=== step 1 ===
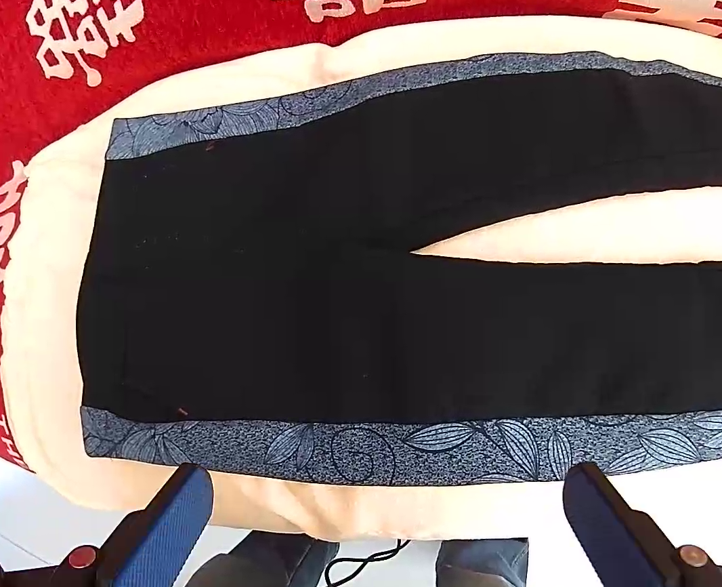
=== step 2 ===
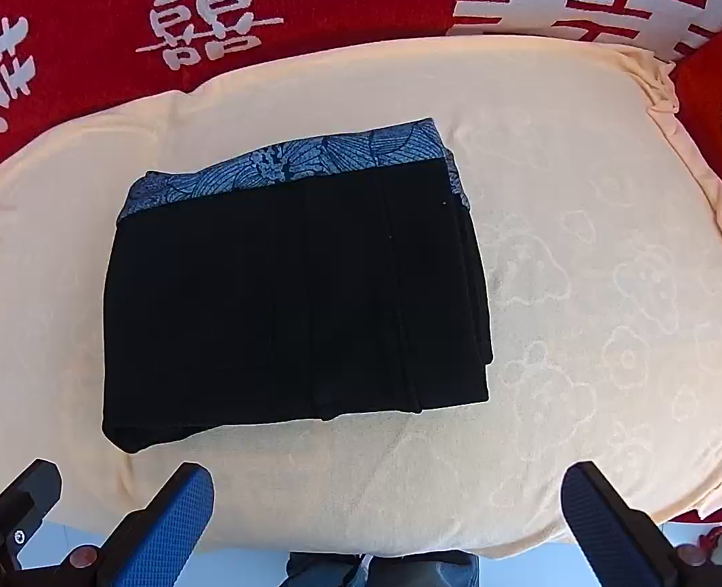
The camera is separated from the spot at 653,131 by 0.366 m.
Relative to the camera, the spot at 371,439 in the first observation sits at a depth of 0.309 m.
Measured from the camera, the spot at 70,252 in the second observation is 0.399 m away.
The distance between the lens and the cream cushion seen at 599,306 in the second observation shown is 0.310 m.
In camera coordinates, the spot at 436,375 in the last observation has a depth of 0.192 m.
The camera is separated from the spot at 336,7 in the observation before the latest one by 0.398 m.
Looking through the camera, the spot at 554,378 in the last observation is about 0.296 m away.
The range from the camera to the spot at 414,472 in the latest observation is 0.285 m.
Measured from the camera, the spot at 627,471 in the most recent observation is 0.264 m away.
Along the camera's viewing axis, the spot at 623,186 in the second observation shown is 0.344 m out.
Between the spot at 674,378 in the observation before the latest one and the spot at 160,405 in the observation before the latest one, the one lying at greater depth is the spot at 160,405 in the observation before the latest one.
